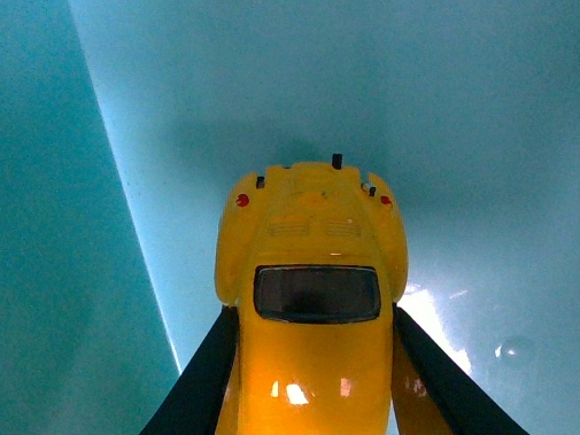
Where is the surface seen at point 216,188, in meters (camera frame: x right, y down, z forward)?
(-0.022, -0.009, 0.138)

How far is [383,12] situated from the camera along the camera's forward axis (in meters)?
0.123

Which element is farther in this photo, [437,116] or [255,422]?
[437,116]

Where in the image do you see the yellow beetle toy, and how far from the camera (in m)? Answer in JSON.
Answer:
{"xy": [312, 326], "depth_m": 0.086}

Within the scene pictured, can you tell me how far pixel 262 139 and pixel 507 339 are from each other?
98mm

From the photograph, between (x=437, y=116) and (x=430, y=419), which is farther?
(x=437, y=116)

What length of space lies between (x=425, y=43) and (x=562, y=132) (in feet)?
0.146

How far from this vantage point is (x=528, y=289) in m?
0.141

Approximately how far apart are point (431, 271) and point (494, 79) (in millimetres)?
57

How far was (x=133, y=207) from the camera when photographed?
0.143 m

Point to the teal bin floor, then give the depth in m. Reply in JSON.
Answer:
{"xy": [356, 72], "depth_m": 0.128}

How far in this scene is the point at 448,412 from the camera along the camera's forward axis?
7.2cm

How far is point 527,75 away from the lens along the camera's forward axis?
0.125 m

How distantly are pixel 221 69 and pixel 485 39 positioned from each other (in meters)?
0.072

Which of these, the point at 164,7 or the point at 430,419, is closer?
the point at 430,419

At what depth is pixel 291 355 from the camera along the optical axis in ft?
0.281

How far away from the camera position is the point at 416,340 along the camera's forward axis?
0.085 metres

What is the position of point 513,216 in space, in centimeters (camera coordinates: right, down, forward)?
(6.4, 0.0, 13.5)

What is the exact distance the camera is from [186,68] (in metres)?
0.131
